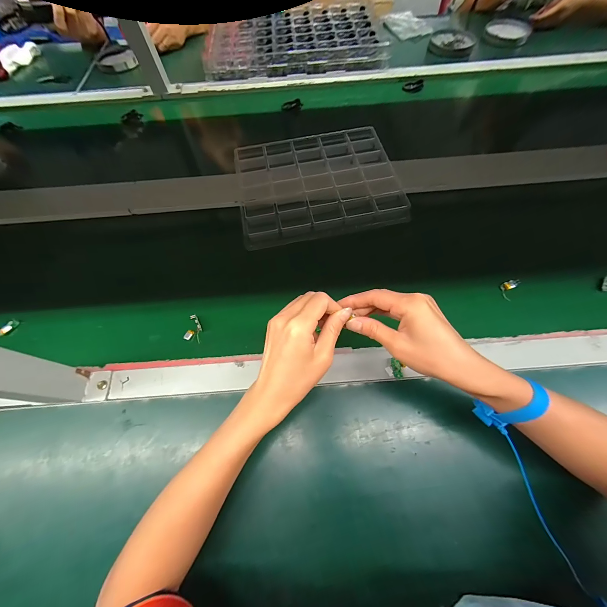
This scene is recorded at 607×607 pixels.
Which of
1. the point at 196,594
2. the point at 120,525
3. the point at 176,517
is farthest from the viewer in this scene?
the point at 120,525

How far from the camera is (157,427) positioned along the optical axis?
1.137ft

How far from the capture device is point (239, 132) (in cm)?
110.2

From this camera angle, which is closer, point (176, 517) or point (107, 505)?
point (176, 517)

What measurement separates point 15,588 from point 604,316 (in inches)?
56.31

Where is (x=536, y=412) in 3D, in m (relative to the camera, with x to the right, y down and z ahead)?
(0.209, 0.098, 0.242)

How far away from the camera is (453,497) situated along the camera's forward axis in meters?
0.305

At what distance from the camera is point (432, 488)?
31.0cm

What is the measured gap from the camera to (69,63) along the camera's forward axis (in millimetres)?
799

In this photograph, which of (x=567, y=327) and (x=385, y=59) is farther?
(x=567, y=327)

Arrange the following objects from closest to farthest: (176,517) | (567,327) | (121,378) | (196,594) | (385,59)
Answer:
(176,517) → (196,594) → (121,378) → (385,59) → (567,327)

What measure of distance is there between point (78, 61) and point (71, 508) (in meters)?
1.158

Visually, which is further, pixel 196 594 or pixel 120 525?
pixel 120 525

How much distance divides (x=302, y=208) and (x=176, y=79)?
0.717 metres

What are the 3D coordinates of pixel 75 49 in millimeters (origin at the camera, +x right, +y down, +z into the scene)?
(-680, -759, 803)

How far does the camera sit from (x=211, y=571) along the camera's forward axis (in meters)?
0.278

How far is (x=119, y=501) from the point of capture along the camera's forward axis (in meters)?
0.314

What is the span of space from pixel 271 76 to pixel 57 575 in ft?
3.187

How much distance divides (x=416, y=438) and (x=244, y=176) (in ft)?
1.661

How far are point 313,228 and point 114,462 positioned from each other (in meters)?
0.437

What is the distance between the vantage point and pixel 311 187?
1.637 ft

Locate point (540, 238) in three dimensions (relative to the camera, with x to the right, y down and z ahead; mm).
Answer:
(647, -178, 735)

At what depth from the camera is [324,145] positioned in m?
0.540
